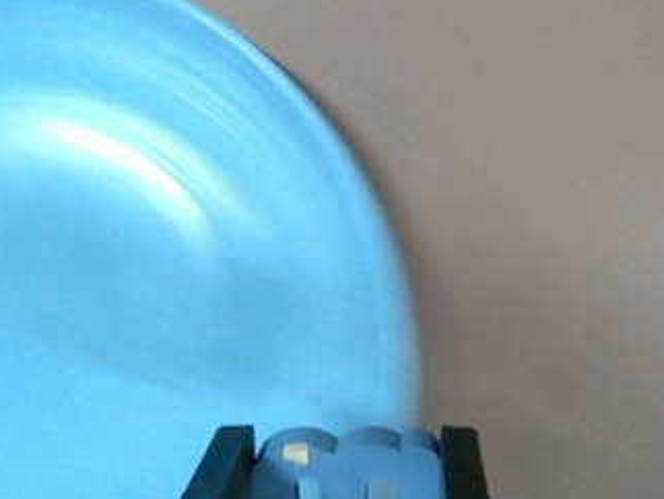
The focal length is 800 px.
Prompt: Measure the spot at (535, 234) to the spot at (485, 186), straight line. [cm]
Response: 1.9 centimeters

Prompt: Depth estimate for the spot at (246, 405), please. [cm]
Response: 21.9 centimeters

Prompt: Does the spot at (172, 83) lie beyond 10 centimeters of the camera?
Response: Yes

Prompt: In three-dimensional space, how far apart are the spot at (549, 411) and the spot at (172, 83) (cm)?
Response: 13.4 centimeters

